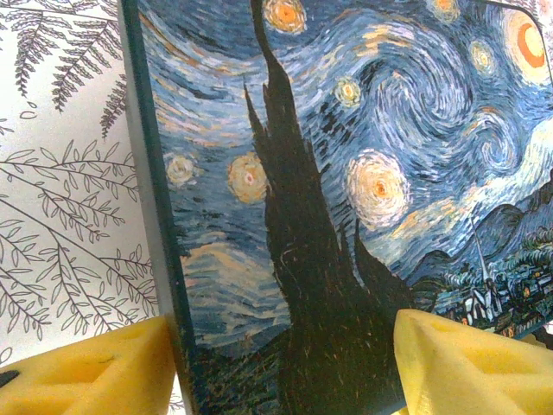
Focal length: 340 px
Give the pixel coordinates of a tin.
<346, 156>
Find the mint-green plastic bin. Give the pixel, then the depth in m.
no mint-green plastic bin visible
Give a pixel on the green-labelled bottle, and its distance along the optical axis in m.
not in view
